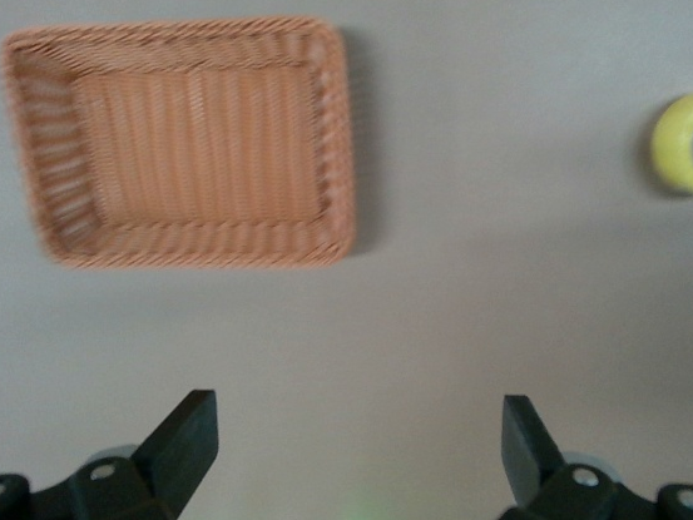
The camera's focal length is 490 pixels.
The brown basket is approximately 24 cm in width.
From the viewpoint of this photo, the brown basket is 55 cm away.
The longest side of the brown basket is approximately 35 cm.
